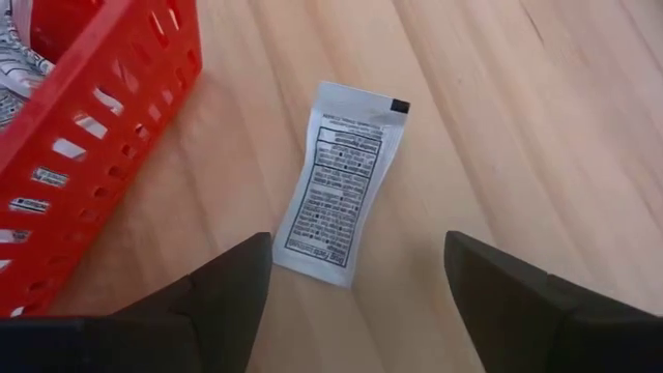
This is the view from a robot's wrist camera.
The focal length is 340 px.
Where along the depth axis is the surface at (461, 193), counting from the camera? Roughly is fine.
Around 121mm
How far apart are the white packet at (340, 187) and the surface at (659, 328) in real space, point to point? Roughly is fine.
Around 83mm
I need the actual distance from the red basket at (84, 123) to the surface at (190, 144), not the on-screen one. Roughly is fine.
Around 46mm
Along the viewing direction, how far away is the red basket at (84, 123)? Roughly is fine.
Around 72mm
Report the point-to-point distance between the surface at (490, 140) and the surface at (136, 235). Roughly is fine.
Around 130mm
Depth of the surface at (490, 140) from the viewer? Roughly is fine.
Around 126mm
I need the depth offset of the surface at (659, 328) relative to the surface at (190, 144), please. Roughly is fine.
Around -72mm
